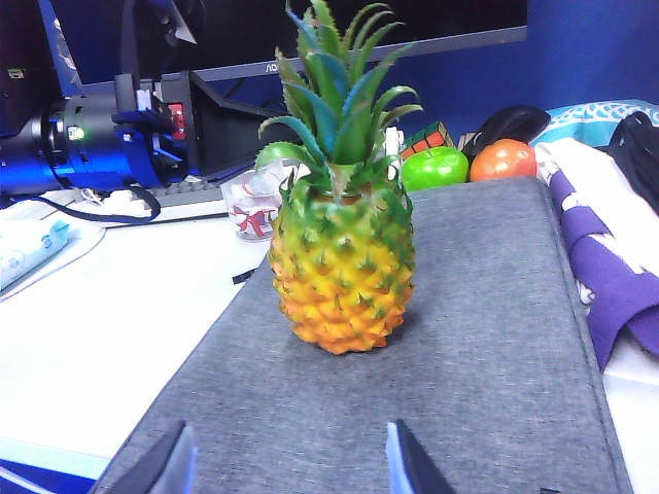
Depth ordering question: the spot at pixel (x=517, y=373) in front of the spot at pixel (x=628, y=227) relative to the camera? (yes/no) yes
Depth ordering question: the spot at pixel (x=323, y=468) in front of the spot at pixel (x=602, y=372) relative to the camera? (yes/no) yes
How far apart, point to point, are the spot at pixel (x=323, y=468) and the spot at pixel (x=628, y=227)? Answer in mm. Use a full sentence. The distance from the spot at pixel (x=323, y=468) to the spot at pixel (x=628, y=227) is 290 mm.
